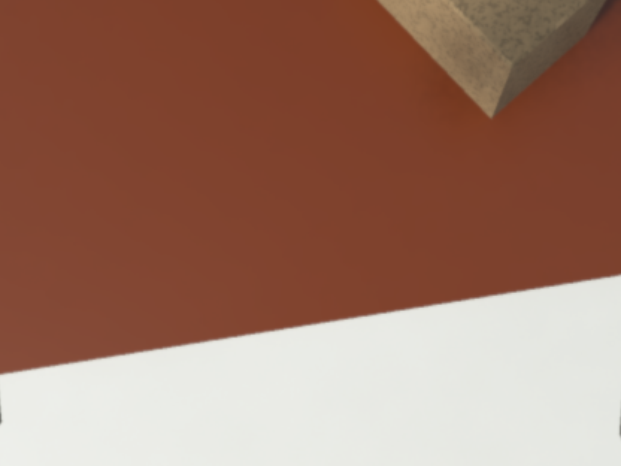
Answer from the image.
Measured in 3D, the distance from the spot at pixel (472,190) to the spot at pixel (117,235) is 96 mm.
The spot at pixel (235,377) and the spot at pixel (405,230) sit about 59 mm from each other.
From the viewpoint of this photo, the spot at pixel (472,190) is 232 mm away.
Between the spot at pixel (439,214) and the spot at pixel (112,90), the distance is 97 mm.
The spot at pixel (235,377) is at a depth of 233 mm.
The depth at the spot at pixel (117,235) is 240 mm.
